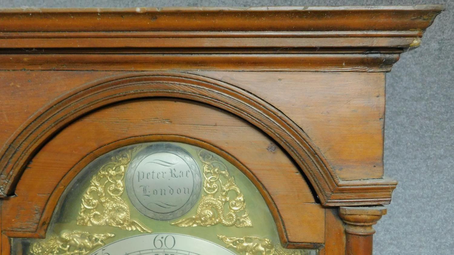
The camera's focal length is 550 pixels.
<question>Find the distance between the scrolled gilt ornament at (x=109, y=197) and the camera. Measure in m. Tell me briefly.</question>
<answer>Looks like 0.531 m.</answer>
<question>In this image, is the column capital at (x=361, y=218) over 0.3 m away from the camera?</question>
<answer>yes</answer>
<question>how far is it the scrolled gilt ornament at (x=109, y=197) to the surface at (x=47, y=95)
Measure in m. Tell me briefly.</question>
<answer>Around 0.113 m, point to point.</answer>
